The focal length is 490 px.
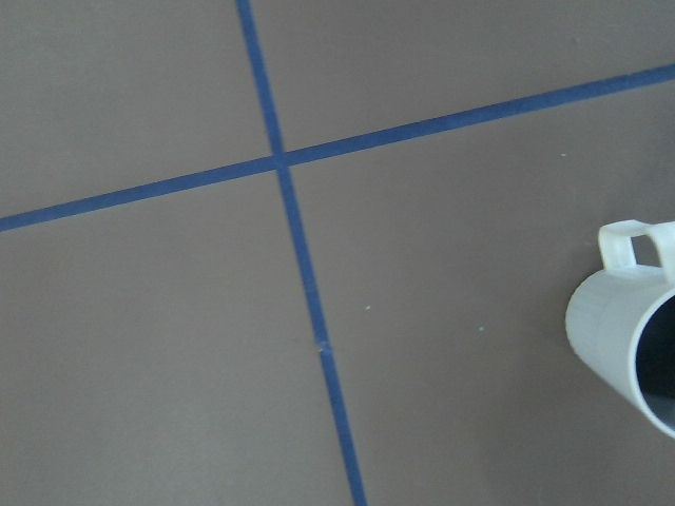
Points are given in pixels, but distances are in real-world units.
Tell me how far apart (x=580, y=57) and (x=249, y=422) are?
0.338 metres

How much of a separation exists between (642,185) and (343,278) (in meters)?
0.207

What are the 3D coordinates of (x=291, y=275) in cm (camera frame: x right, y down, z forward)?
(-3.3, 1.4, 34.9)

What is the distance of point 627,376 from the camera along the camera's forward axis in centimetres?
25.2

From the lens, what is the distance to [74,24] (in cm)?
35.0

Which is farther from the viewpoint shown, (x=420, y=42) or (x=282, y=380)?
(x=282, y=380)

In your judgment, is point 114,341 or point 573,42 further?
point 114,341

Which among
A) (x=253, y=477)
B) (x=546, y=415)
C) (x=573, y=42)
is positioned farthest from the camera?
(x=253, y=477)

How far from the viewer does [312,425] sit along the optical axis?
0.356 m

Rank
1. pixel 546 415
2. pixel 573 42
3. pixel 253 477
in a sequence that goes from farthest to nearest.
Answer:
pixel 253 477 > pixel 546 415 > pixel 573 42

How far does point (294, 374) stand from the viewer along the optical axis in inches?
13.94

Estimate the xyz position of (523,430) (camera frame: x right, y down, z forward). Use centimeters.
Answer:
(12.9, 12.2, 34.1)

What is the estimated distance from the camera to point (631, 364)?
0.813ft

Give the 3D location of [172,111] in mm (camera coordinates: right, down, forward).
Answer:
(-118, -103, 348)

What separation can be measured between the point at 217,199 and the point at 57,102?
0.139 metres

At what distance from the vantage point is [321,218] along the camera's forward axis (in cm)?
34.4

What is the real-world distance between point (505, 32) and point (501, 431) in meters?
0.270

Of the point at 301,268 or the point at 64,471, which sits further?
the point at 64,471

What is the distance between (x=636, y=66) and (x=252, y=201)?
0.268 m

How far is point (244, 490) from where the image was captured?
1.198 feet

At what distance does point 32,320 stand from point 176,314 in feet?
0.378

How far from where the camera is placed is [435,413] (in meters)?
0.346

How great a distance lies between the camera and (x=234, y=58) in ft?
1.117
